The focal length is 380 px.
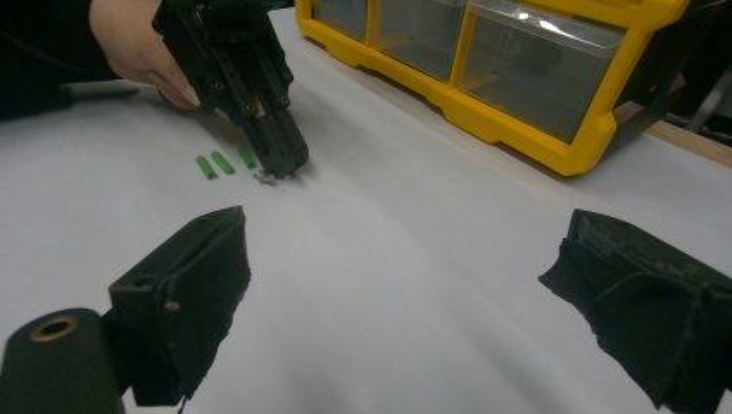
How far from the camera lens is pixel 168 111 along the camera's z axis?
12.91 inches

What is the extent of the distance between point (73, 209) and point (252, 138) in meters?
0.119

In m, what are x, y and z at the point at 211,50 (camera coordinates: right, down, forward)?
(-0.095, -0.097, 0.231)

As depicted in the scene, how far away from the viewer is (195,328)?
2.67 inches

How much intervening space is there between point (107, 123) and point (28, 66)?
0.065 meters

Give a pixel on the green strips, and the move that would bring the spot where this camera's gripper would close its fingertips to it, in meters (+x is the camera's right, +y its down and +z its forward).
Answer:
(223, 164), offset (-0.112, -0.039, 0.161)

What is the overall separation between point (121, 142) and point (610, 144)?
37.0 cm

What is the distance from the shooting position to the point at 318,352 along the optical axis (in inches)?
6.81

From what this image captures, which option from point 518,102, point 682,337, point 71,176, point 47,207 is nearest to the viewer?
point 682,337

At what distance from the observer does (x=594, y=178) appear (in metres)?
0.290

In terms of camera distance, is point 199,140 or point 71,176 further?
point 199,140

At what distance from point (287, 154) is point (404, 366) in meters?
0.155

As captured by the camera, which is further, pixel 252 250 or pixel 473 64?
pixel 473 64

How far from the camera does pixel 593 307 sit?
0.274ft

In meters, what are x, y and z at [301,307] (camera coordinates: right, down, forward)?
(-0.032, 0.051, 0.190)

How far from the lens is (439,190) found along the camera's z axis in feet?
0.876

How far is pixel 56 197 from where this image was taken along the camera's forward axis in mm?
240

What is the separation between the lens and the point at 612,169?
11.79 inches
